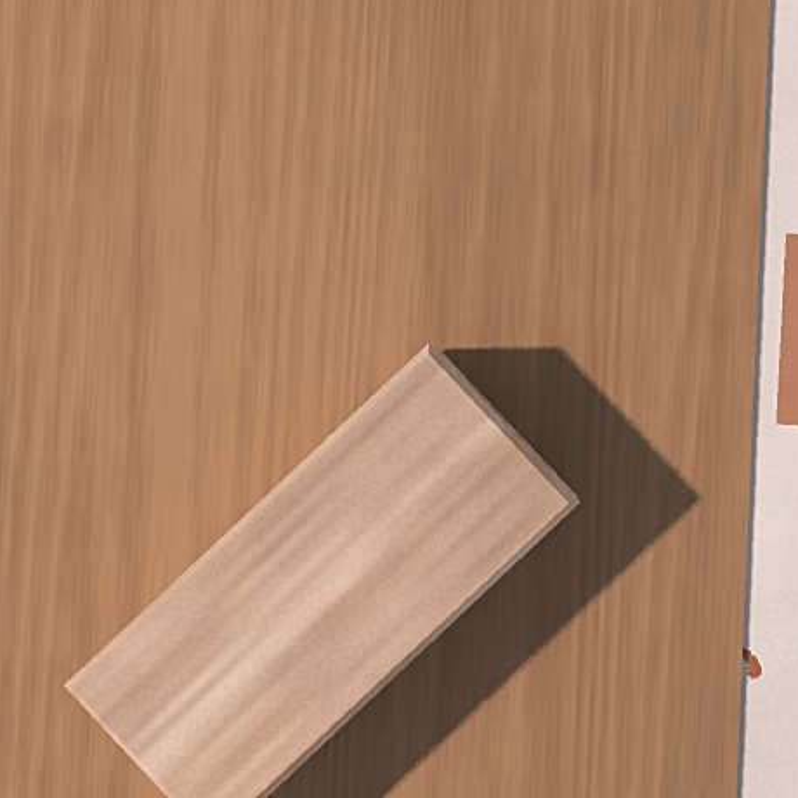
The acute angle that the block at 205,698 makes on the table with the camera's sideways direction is 43°.
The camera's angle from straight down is 6°.
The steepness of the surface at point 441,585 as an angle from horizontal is 0°.
